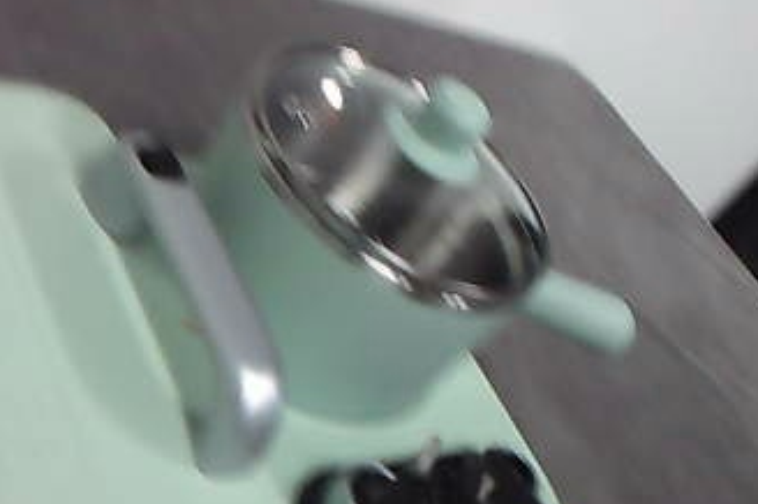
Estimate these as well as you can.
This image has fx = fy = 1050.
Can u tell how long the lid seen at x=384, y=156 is 15.0 centimetres.
